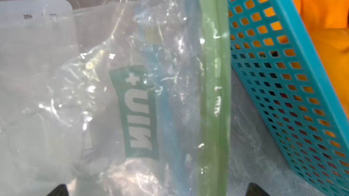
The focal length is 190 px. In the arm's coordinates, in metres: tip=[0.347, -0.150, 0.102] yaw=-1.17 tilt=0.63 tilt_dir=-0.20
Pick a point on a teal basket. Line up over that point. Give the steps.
Teal basket: pixel (274, 62)
Going straight down, the gripper lands at: (123, 149)
Gap right in the picture ≈ 0.108 m
Gap up in the picture ≈ 0.072 m
Picture right, in the arm's axes = (cos(yaw), sin(yaw)) = (cos(-1.17), sin(-1.17)) = (0.390, -0.921)
Picture up, in the arm's axes = (-sin(yaw), cos(yaw)) = (0.921, 0.390)
Move = gap right × picture right + gap up × picture up = 0.108 × (0.390, -0.921) + 0.072 × (0.921, 0.390) = (0.108, -0.071) m
New position = tip + move = (0.347, -0.150) + (0.108, -0.071) = (0.455, -0.221) m
Distance to move = √(0.108² + (-0.071)²) = 0.129 m
Already lined up (within 0.02 m)? 0.129 ≥ 0.02, so no
